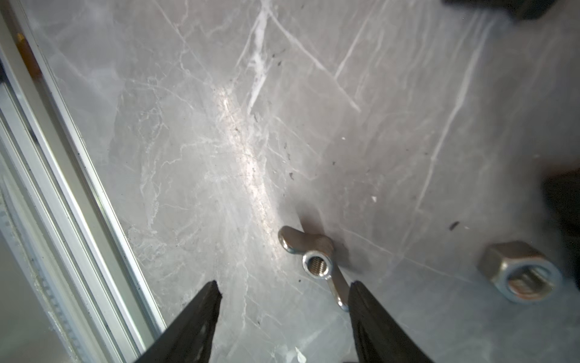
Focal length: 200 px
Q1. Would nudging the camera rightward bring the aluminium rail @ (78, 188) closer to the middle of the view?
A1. no

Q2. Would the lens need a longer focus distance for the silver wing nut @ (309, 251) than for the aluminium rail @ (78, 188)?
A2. no

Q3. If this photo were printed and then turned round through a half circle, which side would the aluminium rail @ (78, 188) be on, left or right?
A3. right

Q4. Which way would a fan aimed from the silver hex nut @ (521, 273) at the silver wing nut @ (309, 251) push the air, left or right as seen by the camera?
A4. left

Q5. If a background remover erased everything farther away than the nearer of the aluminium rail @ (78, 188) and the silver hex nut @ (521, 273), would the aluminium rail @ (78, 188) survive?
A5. no

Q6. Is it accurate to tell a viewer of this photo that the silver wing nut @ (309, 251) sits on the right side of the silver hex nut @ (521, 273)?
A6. no

